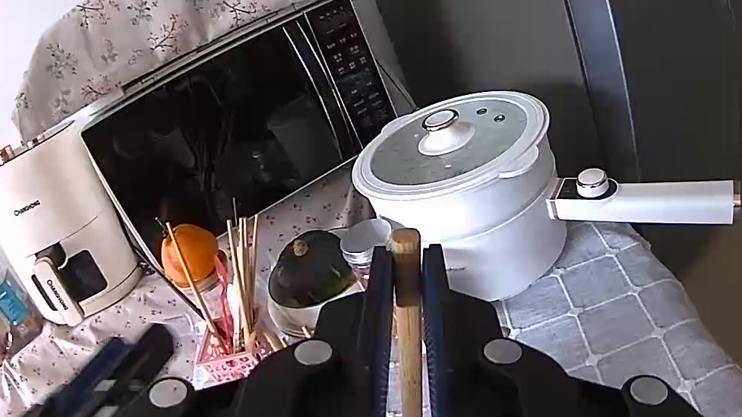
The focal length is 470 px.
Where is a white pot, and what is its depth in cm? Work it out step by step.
Location: (465, 170)
Edge pixels: (377, 212), (553, 186)
Size in pixels = sqrt((553 - 377)^2 + (212 - 186)^2) = 178 px
True size: about 19.1 cm
Distance = focal length * true size / size in pixels = 470 * 19.1 / 178 = 50.4 cm
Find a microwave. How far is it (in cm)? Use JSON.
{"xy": [220, 133], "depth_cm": 63.0}
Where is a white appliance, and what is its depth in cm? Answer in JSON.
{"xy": [43, 197], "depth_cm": 55.1}
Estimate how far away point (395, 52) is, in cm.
104.4
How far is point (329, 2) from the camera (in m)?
0.664
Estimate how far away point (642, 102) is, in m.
0.580
